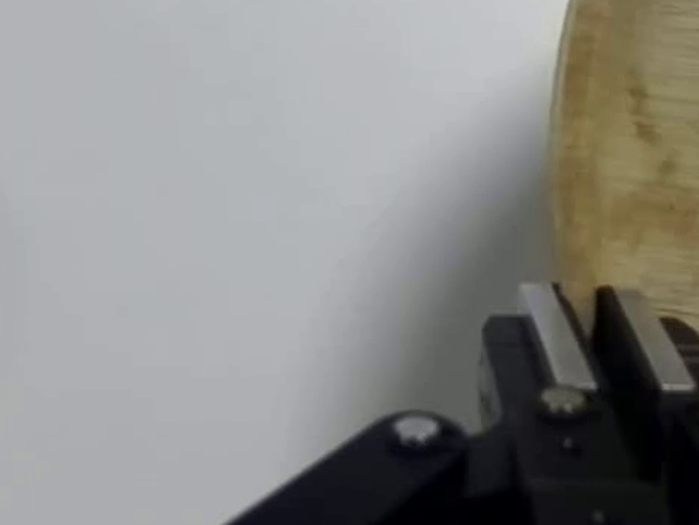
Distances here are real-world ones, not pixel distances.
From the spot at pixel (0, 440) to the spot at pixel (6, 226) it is 2.1 in.
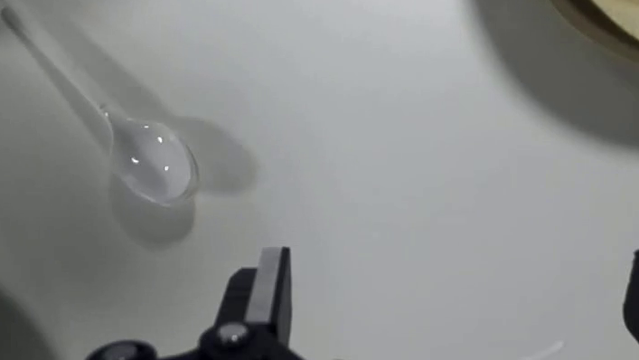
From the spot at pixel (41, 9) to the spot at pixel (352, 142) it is 7.8 in.
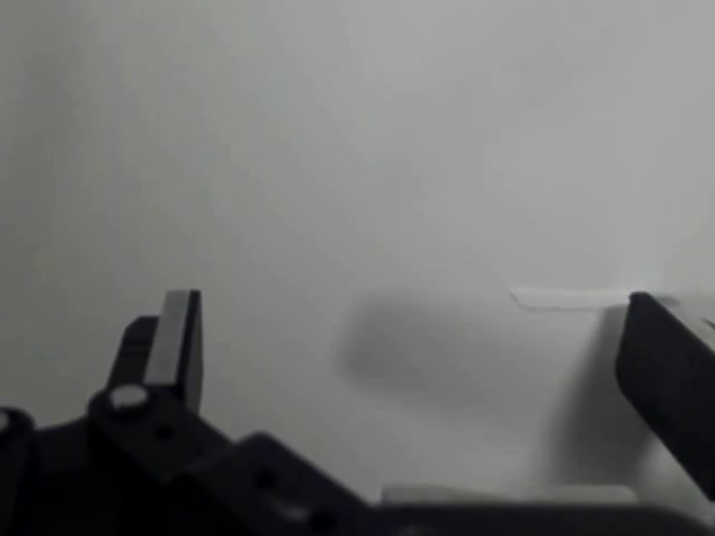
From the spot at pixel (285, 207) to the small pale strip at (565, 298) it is 2.5 in.
